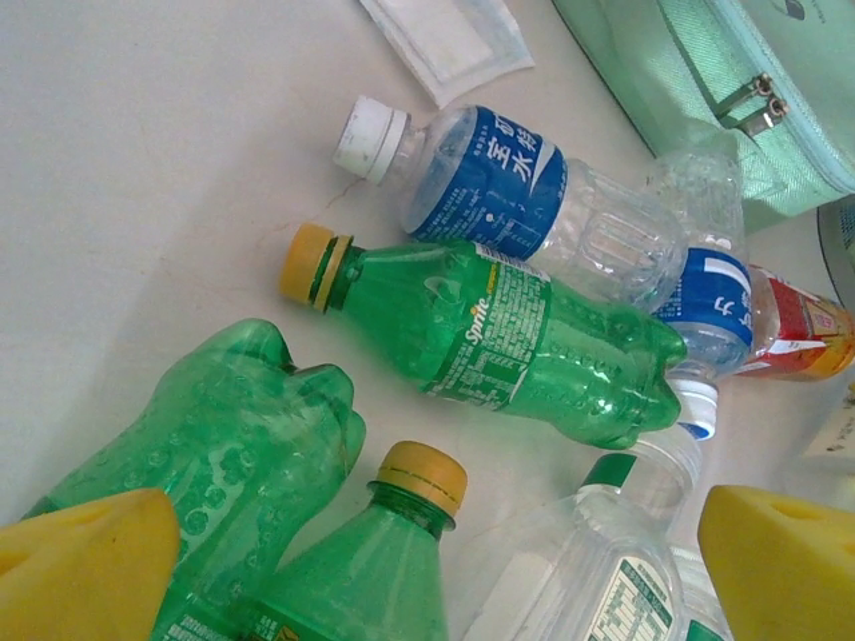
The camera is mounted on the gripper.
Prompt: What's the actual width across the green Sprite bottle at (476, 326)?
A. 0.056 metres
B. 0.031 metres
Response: A

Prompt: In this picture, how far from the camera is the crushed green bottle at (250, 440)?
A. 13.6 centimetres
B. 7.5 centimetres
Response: A

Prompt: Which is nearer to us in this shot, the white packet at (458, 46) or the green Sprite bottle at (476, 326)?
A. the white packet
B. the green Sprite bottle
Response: B

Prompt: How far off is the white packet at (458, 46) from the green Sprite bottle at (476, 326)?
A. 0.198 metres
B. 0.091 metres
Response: A

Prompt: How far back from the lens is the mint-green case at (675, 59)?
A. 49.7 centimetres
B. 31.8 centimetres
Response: B

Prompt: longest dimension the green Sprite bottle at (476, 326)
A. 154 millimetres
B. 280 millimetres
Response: A

